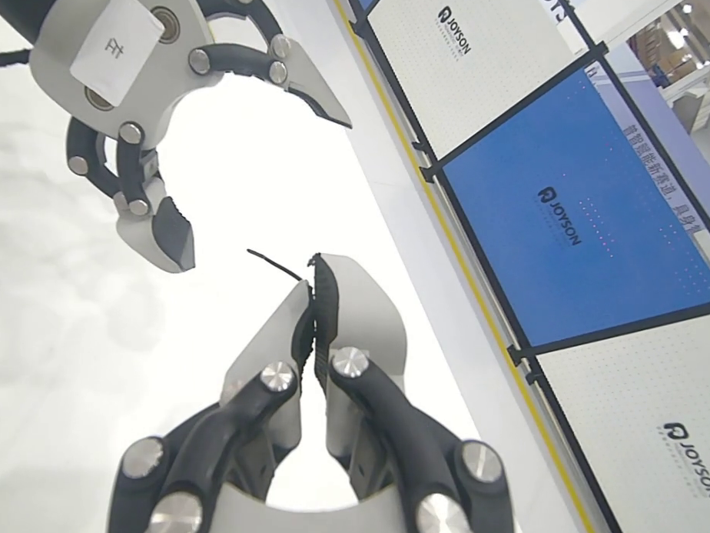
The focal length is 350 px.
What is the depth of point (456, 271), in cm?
217.2
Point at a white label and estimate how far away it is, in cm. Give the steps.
Location: (125, 34)
Endpoints: (92, 89), (141, 5)
Size in pixels = √((141 - 92)² + (89 - 5)²) = 97 px
Physical size ≈ 3.8 cm
Depth = focal length · physical size / size in pixels = 350 · 3.8 / 97 = 13.7 cm
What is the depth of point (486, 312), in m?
2.206
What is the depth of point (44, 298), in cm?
25.7
